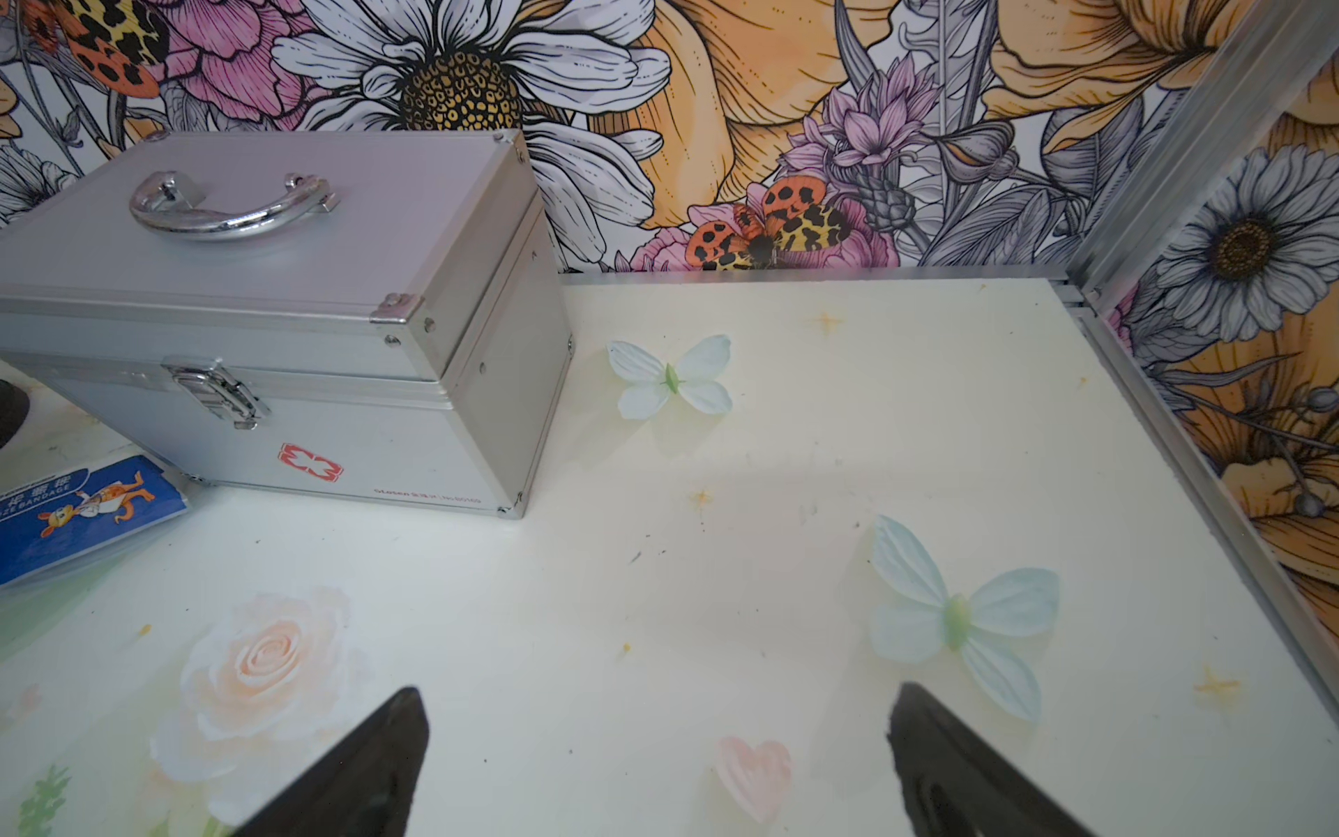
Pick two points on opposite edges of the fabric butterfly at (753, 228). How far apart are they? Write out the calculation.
True size: about 13.3 cm
Edge pixels: (686, 249), (826, 207)
Apparent size = sqrt((826 - 686)^2 + (249 - 207)^2) = 146 px
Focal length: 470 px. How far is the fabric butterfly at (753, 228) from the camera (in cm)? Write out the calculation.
Distance from the camera = focal length * true size / apparent size = 470 * 13.3 / 146 = 42.8 cm
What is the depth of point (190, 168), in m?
0.263
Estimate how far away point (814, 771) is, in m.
0.232
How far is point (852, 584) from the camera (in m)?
0.281
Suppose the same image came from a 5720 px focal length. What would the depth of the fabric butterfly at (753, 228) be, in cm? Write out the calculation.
Distance from the camera = focal length * true size / apparent size = 5720 * 13.3 / 146 = 521.1 cm
